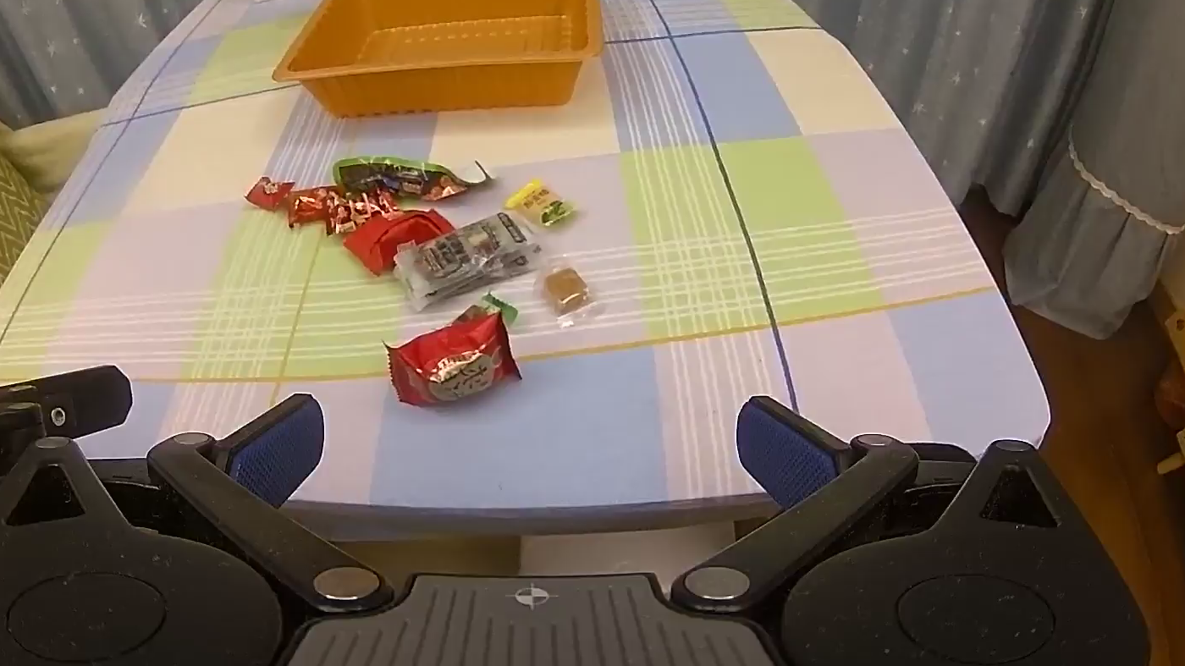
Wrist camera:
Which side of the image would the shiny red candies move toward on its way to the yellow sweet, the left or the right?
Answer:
right
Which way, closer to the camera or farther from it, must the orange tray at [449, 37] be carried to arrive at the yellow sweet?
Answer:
closer
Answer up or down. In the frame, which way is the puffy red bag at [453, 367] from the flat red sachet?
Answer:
down
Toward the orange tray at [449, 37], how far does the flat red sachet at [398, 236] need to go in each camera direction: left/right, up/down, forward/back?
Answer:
right by 0 mm, then up by 209 mm, then forward by 220 mm
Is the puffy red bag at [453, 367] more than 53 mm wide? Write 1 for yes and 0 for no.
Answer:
0
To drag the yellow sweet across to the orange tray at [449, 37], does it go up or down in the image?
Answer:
up
